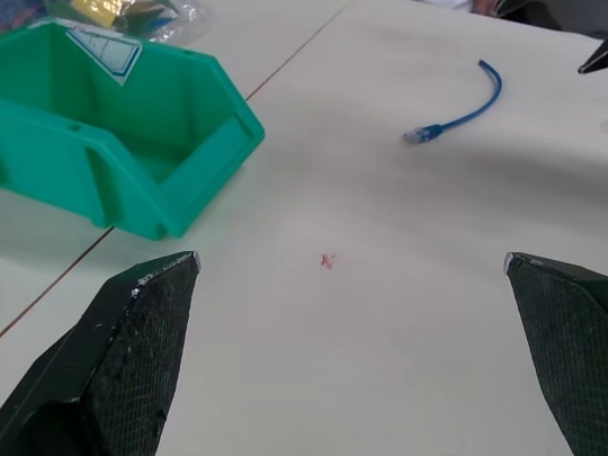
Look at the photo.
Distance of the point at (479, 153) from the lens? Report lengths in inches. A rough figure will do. 15 in, roughly.
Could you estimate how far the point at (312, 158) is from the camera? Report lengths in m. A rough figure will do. 0.35 m from the camera.
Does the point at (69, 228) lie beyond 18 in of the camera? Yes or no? No.
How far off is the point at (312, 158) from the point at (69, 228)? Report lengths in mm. I'd say 179 mm.
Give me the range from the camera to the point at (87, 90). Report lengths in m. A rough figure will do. Roughly 0.34 m.
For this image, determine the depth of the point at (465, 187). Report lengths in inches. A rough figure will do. I'd say 14 in.
